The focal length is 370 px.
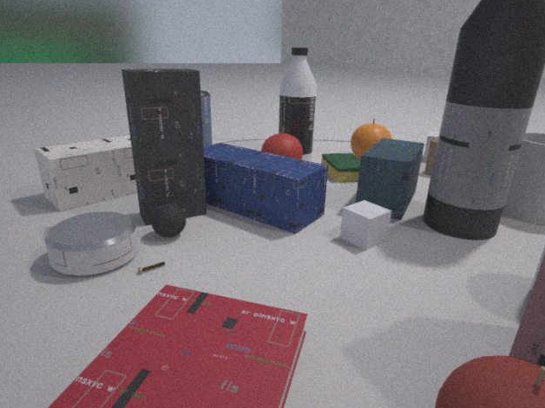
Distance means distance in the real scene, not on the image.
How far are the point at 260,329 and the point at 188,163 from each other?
25.5 cm

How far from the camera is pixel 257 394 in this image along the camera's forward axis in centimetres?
22.1

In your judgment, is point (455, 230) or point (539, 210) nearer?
point (455, 230)

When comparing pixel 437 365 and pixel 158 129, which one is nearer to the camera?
pixel 437 365

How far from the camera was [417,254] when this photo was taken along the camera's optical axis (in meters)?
0.41

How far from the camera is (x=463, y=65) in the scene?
400 millimetres

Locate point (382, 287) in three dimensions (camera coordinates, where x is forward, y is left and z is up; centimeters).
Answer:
(35.5, -10.5, -7.9)

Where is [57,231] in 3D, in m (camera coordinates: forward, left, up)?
(0.369, 0.214, -0.028)

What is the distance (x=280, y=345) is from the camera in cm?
25.8

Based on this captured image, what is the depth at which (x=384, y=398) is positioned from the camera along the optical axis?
0.24m

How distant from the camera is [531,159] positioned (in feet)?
1.56

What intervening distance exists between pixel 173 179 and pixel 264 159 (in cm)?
12.1

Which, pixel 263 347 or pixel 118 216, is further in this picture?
pixel 118 216

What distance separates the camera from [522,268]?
0.39 meters

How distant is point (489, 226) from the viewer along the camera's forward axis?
0.44m

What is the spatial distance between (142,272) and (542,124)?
52.38 inches

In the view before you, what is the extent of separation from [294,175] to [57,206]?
322 millimetres
